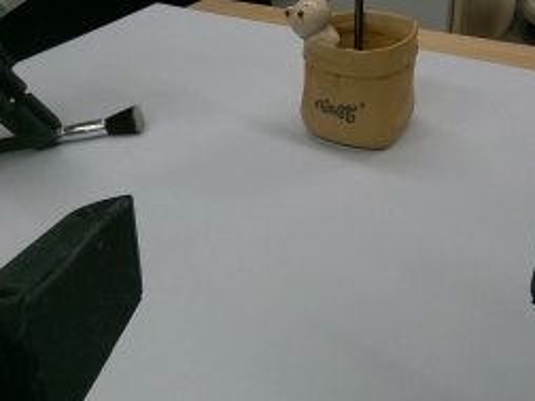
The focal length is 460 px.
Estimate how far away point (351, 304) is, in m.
0.234
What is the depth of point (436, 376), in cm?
20.0
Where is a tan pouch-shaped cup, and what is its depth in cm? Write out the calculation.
Pixel: (359, 81)
Edge pixels: (305, 77), (413, 82)
Size in pixels = sqrt((413 - 305)**2 + (82 - 77)**2) = 108 px
Real size ~ 7.4 cm
Depth = focal length * real size / size in pixels = 460 * 7.4 / 108 = 31.5 cm
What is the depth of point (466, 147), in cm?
32.5
